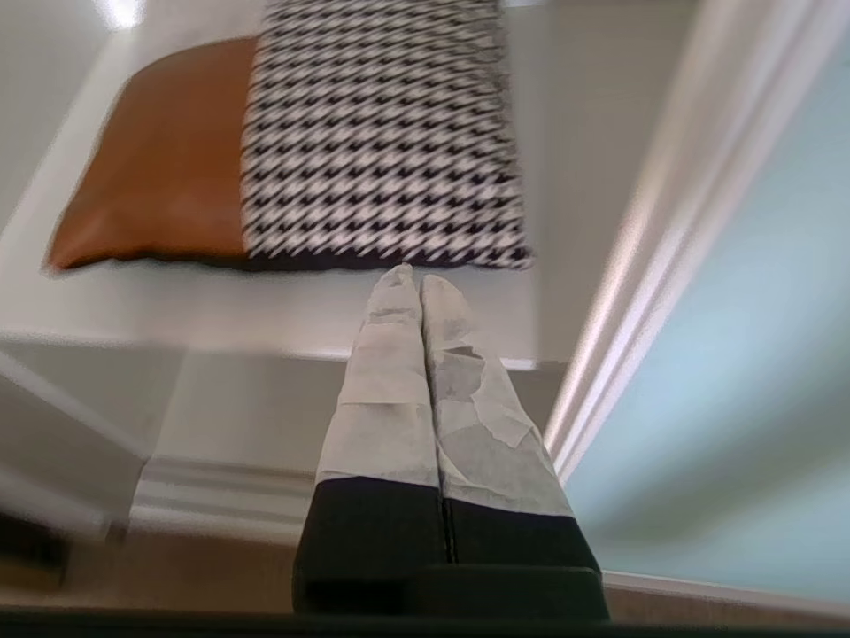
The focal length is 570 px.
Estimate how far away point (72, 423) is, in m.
0.817
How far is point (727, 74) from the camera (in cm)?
13.6
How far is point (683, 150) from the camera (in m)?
0.160
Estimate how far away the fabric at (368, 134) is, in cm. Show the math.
Actual size ~ 23.6 cm
Opposite edges: (244, 134), (512, 134)
Size in pixels = 512 - 244 = 268 px
Depth = focal length * actual size / size in pixels = 570 * 23.6 / 268 = 50.2 cm
